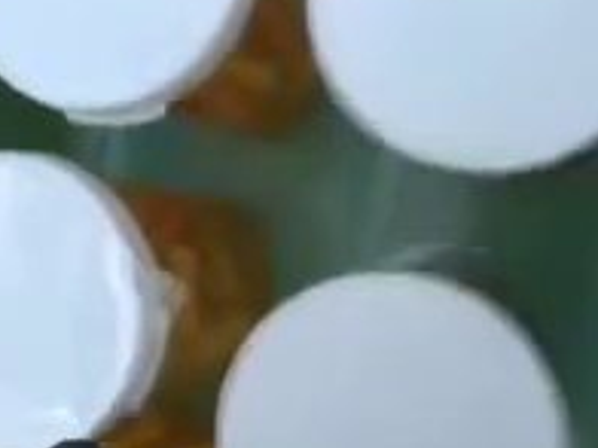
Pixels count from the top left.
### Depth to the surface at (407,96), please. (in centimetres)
12.4

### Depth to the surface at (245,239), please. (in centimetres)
19.9

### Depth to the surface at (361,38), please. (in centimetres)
12.6

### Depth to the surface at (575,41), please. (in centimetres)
12.0

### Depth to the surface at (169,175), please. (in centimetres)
20.3

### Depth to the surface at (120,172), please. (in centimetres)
20.5

